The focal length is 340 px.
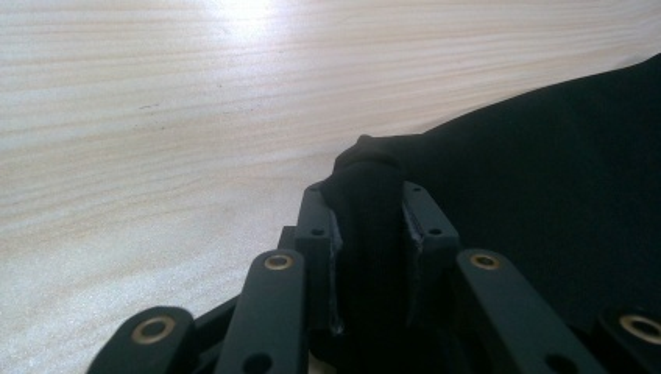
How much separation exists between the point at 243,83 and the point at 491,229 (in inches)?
4.55

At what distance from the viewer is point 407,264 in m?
0.08

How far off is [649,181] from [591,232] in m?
0.06

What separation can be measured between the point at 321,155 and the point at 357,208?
5.2 cm

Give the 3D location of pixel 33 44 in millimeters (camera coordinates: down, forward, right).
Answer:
(-55, 129, -114)

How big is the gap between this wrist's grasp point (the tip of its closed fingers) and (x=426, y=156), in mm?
33

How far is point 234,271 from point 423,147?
3.12 inches

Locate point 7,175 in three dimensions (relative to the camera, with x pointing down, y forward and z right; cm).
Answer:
(-0.4, 10.5, -10.1)

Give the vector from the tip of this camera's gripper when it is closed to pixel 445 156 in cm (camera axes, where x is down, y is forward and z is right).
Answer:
(-1.9, 1.5, 3.4)

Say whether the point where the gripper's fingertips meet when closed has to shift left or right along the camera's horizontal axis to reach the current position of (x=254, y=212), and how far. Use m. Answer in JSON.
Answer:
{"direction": "left", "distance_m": 0.036}

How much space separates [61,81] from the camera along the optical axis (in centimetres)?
12.4

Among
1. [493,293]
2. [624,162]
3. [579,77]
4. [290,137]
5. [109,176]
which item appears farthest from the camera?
[579,77]

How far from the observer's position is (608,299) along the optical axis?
117 mm

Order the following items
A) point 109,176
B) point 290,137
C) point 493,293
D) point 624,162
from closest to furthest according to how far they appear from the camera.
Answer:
point 493,293
point 109,176
point 290,137
point 624,162

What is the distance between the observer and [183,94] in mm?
135

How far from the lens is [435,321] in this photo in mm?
80

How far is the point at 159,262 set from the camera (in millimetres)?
104

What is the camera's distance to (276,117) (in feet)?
0.46

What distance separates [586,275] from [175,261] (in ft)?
0.47

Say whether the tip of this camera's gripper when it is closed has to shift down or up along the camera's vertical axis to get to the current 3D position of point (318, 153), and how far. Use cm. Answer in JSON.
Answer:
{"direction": "up", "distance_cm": 2.1}

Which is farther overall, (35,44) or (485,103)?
(485,103)

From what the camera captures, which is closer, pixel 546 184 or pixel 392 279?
pixel 392 279

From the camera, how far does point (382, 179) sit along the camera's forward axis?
0.304 ft

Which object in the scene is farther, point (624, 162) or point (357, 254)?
point (624, 162)

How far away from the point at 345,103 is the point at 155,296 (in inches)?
4.19

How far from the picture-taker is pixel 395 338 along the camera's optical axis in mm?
81

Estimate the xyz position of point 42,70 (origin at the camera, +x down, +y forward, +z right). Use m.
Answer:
(-0.043, 0.125, -0.107)
